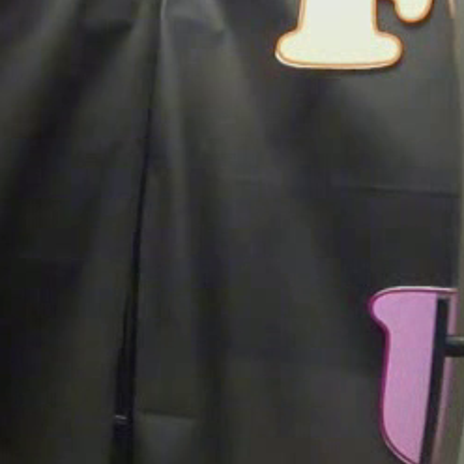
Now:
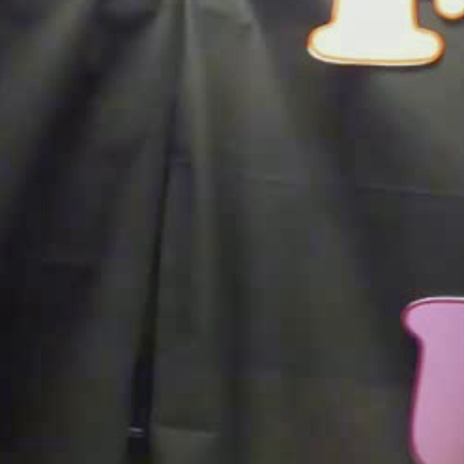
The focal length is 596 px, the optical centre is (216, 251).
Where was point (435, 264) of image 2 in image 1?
[398, 256]
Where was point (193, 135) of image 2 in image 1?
[169, 139]
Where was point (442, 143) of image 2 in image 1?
[403, 141]
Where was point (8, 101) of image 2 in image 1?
out of view
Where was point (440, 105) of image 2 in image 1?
[401, 106]
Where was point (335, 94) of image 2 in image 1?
[304, 97]
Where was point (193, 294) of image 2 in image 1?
[172, 288]
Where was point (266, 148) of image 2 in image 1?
[238, 150]
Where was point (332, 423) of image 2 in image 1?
[305, 409]
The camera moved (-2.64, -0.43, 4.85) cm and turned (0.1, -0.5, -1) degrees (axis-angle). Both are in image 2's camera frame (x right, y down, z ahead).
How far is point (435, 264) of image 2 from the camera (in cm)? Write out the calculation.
Same point in image 1: (398, 256)
Lens distortion: too large to triangulate
Depth by eye ≈ 71.6 cm
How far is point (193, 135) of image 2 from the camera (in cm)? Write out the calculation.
Same point in image 1: (169, 139)
Lens distortion: too large to triangulate
Depth by eye ≈ 79.6 cm
